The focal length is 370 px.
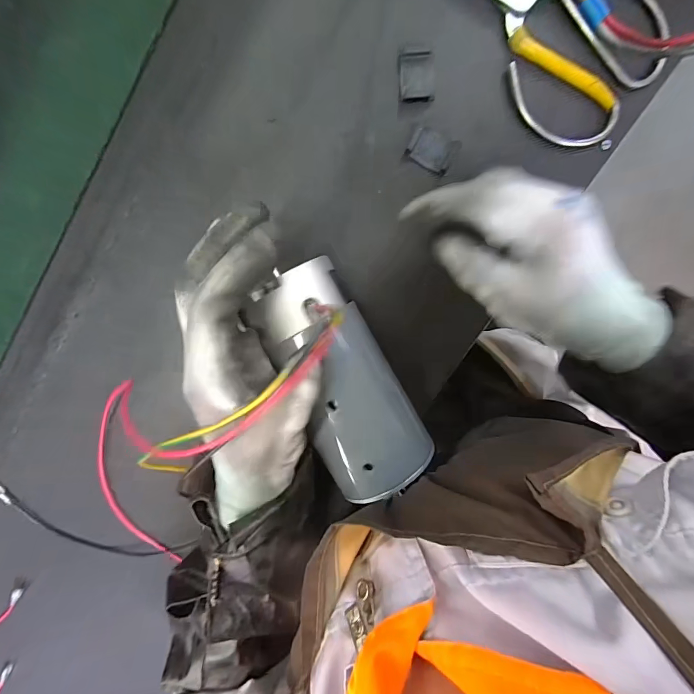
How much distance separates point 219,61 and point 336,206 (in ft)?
0.46

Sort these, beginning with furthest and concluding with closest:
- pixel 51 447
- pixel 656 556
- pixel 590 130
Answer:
pixel 51 447 > pixel 590 130 > pixel 656 556

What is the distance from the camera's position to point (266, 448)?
17.7cm

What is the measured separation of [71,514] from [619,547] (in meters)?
0.43

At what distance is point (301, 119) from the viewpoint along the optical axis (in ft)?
0.94

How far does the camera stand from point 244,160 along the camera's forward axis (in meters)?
0.29

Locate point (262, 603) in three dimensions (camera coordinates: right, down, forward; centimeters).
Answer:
(-5.8, 17.7, 25.2)

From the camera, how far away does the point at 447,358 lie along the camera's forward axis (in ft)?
1.05

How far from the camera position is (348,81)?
28.1cm

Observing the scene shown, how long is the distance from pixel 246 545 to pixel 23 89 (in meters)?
0.39

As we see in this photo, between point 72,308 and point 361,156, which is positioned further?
point 72,308

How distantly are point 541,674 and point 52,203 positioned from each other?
433 mm

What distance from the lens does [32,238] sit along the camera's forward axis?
1.027 ft

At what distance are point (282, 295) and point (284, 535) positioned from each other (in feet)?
0.51

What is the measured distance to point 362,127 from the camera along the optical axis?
0.28 meters

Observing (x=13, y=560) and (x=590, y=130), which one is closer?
(x=590, y=130)

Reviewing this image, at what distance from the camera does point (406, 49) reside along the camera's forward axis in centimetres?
27.4

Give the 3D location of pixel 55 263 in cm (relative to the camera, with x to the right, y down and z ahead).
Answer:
(-25.2, -7.2, 31.7)

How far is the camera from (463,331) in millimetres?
312

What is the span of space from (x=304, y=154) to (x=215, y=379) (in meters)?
0.20

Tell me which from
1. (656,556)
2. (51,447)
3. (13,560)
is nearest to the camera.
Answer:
(656,556)

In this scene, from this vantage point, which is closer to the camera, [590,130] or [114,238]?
[590,130]

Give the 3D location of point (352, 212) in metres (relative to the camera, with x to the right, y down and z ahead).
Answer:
(0.005, -0.109, 0.295)
